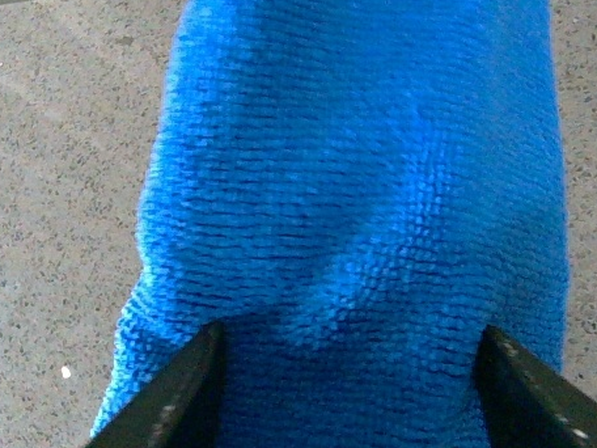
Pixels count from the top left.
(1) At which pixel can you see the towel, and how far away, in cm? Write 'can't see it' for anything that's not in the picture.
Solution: (356, 176), 10.1 centimetres
